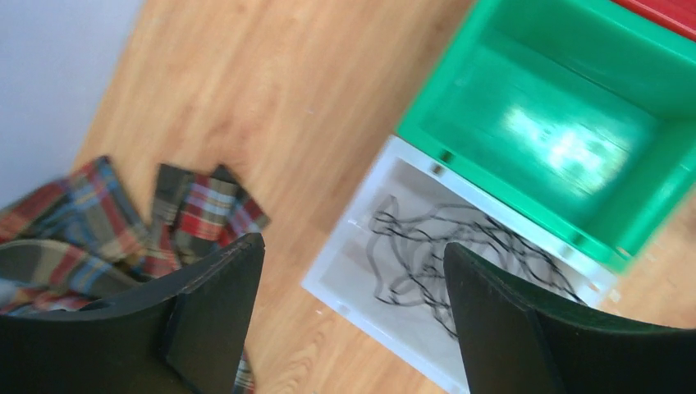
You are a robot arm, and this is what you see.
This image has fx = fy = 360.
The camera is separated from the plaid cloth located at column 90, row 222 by 356 mm.
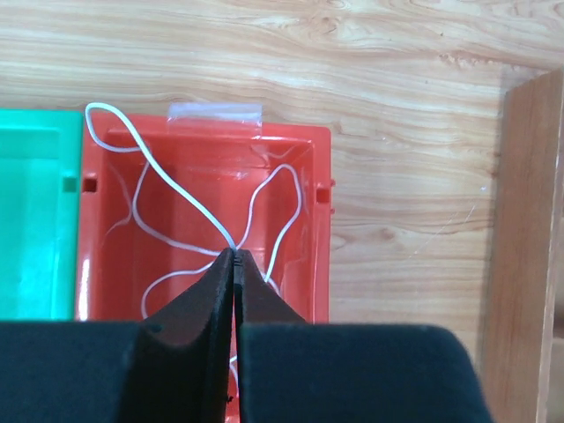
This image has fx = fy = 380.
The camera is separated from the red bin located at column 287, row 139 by 186 mm.
